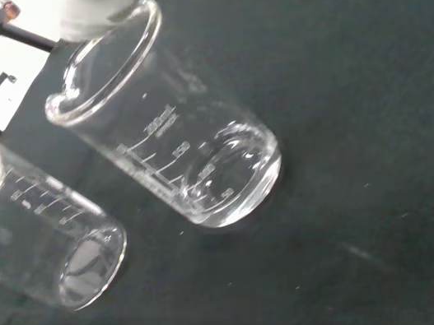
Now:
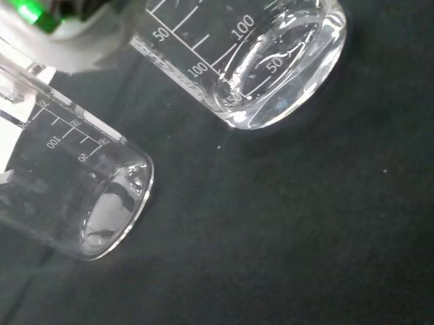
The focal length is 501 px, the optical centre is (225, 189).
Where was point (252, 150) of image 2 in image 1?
[207, 243]
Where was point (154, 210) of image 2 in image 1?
[126, 276]
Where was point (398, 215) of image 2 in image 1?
[301, 323]
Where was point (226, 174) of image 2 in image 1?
[187, 258]
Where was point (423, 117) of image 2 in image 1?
[323, 252]
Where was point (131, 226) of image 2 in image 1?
[107, 285]
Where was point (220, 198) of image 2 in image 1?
[181, 279]
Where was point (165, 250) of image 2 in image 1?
[135, 315]
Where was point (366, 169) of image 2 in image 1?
[285, 283]
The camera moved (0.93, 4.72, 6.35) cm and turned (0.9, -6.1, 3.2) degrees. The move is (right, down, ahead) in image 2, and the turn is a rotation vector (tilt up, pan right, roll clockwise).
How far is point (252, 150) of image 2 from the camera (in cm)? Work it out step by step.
In image 1: (207, 243)
Lens distortion: small
With the camera's turn undone = (207, 243) rotated by (-0.9, 6.1, -3.2) degrees = (264, 251)
Shift in y = 251 - 150 = 101 px
Pixels from centre = 251 - 189 = 62 px
Depth = (focal length · move down - pixels from centre · move ahead) / shift = (501 · 4.72 - 62 · 6.35) / 101 = (2364.72 - 393.7) / 101 = 1971.02 / 101 = 19.5 cm
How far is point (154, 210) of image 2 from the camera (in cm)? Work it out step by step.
In image 1: (126, 276)
Lens distortion: small
With the camera's turn undone = (126, 276) rotated by (-0.9, 6.1, -3.2) degrees = (185, 287)
Shift in y = 287 - 210 = 77 px
Pixels from centre = 287 - 189 = 98 px
Depth = (focal length · move down - pixels from centre · move ahead) / shift = (501 · 4.72 - 98 · 6.35) / 77 = (2364.72 - 622.3) / 77 = 1742.42 / 77 = 22.6 cm
